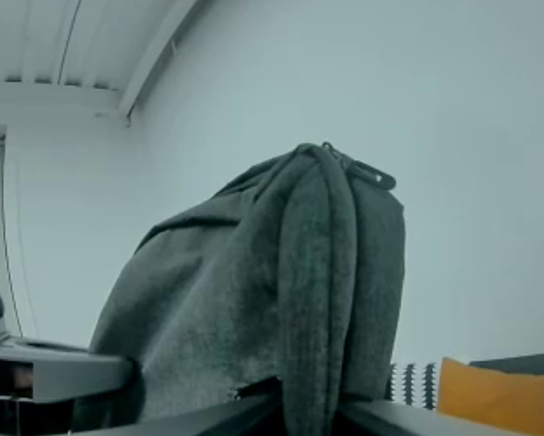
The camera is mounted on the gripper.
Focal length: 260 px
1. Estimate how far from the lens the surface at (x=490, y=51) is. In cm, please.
55.3 cm.
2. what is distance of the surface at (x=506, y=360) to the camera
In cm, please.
50.2 cm.
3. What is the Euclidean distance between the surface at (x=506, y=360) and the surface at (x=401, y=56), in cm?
98.4 cm.
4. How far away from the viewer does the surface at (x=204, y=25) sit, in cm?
150.6 cm.
